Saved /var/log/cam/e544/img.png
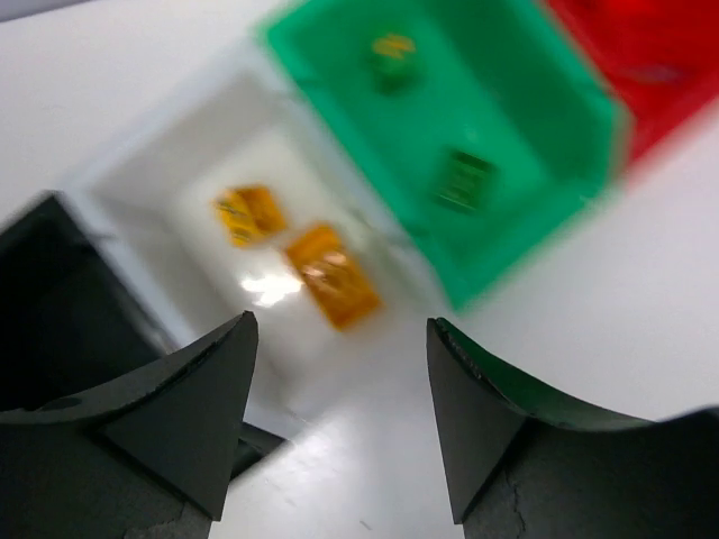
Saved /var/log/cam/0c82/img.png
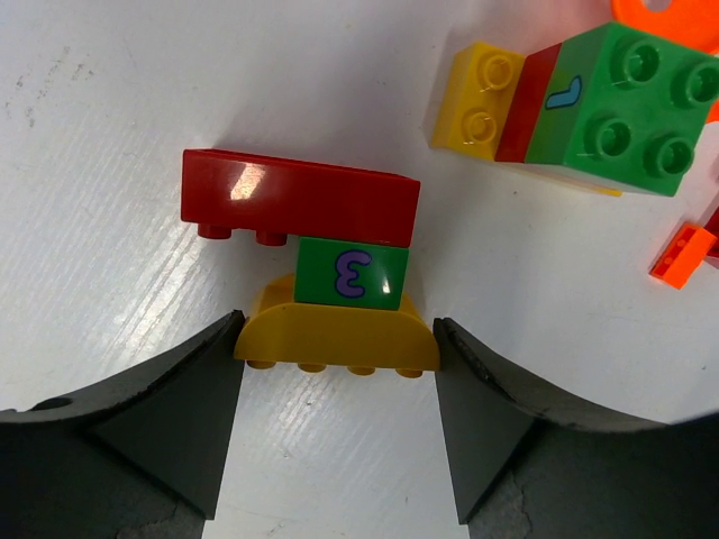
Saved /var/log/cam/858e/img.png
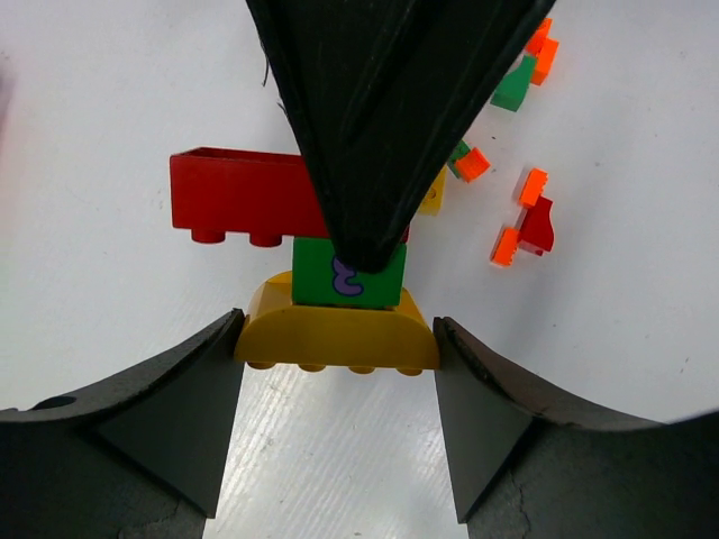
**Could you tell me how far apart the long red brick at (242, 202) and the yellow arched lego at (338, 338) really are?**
~5cm

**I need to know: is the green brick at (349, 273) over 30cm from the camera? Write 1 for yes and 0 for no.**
0

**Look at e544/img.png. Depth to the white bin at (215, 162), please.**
~29cm

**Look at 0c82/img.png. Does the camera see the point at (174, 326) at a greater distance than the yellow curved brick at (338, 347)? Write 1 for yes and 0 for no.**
1

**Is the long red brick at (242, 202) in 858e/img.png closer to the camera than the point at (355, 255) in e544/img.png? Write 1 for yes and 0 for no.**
1

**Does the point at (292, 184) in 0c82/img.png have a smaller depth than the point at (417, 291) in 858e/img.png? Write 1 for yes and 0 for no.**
1

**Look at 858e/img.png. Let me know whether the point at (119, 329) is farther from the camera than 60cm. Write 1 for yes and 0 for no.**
0

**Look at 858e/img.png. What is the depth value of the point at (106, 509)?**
~7cm

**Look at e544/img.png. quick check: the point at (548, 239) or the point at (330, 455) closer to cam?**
the point at (548, 239)

